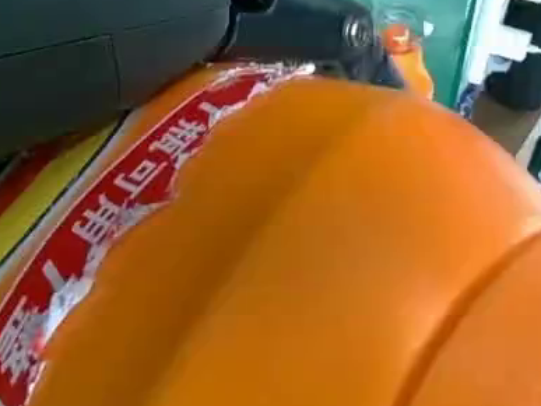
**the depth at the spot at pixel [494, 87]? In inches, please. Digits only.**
38.2

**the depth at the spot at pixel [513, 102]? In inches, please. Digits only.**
38.1

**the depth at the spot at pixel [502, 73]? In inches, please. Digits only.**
37.3

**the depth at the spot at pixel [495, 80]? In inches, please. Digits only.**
38.0

